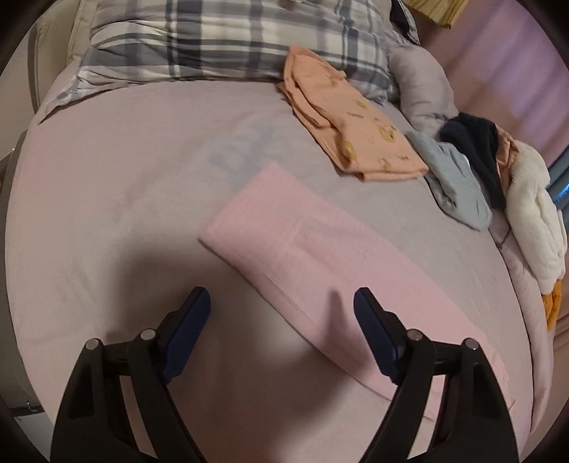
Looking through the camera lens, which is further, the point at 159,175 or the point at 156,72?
the point at 156,72

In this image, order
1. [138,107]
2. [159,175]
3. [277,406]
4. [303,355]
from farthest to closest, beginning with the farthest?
1. [138,107]
2. [159,175]
3. [303,355]
4. [277,406]

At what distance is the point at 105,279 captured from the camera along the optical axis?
84mm

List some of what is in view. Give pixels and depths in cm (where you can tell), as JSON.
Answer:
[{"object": "pillow", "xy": [221, 39]}, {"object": "bed", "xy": [107, 185], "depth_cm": 10.7}]

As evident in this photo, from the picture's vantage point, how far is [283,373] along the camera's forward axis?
9.8cm

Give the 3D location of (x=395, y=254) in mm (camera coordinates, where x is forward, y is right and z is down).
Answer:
(178, 100, 19)

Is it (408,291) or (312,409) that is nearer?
(312,409)

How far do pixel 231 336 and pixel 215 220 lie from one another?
0.224 feet

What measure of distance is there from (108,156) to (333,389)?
0.220m

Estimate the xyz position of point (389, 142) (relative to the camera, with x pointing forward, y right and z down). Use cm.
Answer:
(25.1, 14.0, -12.1)

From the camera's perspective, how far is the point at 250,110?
0.209 m

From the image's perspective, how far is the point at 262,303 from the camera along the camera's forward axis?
0.115 metres

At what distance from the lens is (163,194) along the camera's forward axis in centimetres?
12.3

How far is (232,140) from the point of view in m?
0.173

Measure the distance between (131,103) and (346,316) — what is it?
0.273m

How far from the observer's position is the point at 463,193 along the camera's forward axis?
0.296 m

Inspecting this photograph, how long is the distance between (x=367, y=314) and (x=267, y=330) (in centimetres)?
5.3

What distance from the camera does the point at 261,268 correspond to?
0.125 meters
